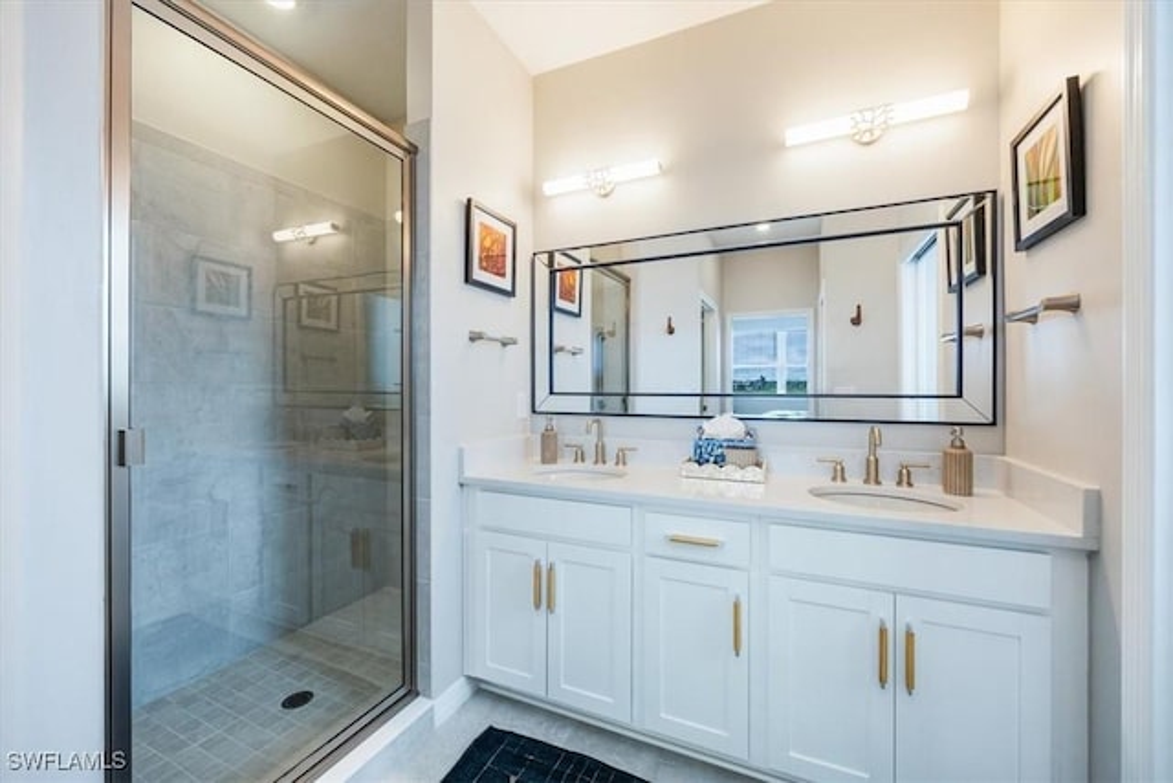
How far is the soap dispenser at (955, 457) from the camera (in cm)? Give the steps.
Edge pixels: (957, 426), (957, 496)
True span ≈ 22.6 cm
Span in pixels = 496 - 426 = 70 px
Focal length ≈ 480 px
Depth = focal length * true span / span in pixels = 480 * 22.6 / 70 = 155.0 cm
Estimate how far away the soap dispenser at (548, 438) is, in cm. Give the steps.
Edge pixels: (549, 418), (549, 465)
True span ≈ 21.3 cm
Span in pixels = 465 - 418 = 47 px
Depth = focal length * true span / span in pixels = 480 * 21.3 / 47 = 217.5 cm
